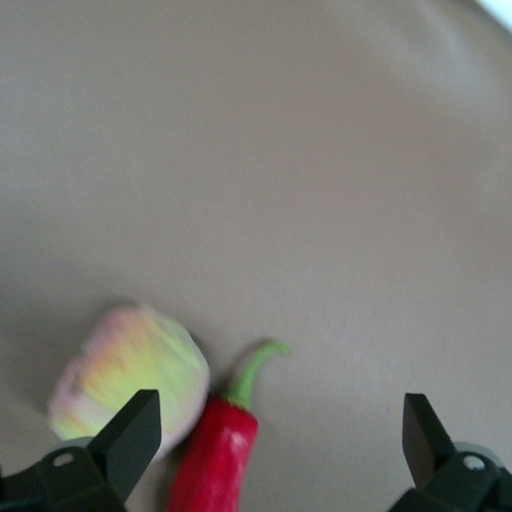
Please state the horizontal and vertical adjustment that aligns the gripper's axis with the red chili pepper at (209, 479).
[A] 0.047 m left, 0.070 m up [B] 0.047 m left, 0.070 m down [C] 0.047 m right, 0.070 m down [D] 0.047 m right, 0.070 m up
[B] 0.047 m left, 0.070 m down

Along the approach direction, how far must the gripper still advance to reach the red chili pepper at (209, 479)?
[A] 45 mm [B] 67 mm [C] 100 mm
[B] 67 mm

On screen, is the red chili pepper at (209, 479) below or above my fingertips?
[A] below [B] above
[A] below

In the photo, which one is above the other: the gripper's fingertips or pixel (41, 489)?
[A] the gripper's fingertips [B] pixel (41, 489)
[A] the gripper's fingertips

